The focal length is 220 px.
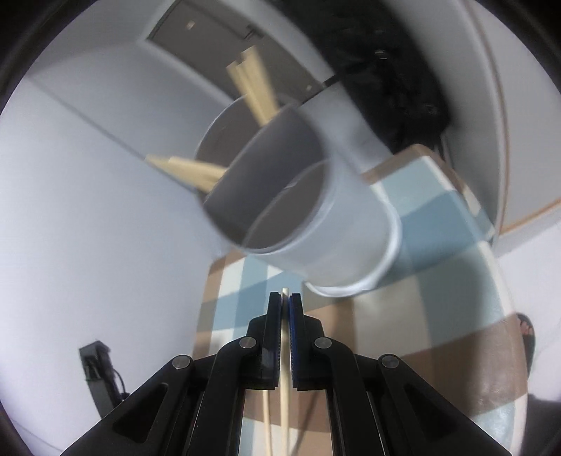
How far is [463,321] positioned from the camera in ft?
0.373

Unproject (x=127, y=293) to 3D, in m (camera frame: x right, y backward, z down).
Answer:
(-0.773, -0.827, 0.243)

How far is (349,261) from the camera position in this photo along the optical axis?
0.165 m

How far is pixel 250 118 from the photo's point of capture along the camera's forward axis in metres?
0.170

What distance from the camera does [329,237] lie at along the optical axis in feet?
0.459

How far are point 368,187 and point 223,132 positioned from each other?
14.1cm

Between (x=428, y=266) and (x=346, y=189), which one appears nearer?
(x=346, y=189)

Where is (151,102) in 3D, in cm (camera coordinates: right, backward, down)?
(-112.1, -126.5, -118.4)

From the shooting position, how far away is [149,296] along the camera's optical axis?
915 millimetres

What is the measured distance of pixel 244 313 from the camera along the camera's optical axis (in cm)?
31.3

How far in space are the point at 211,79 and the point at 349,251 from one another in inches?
104.66

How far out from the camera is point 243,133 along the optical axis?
179 millimetres

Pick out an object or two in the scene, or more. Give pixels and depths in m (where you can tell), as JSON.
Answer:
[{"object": "tall white cylindrical utensil holder", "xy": [325, 224], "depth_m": 0.132}, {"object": "thin pale wooden chopstick", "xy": [285, 396]}]

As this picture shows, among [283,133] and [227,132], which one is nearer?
[283,133]

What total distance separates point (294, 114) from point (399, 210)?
0.146 meters

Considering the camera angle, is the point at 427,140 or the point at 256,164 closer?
the point at 256,164

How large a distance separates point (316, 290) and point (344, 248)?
0.094 metres

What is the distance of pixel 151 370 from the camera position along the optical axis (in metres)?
0.772
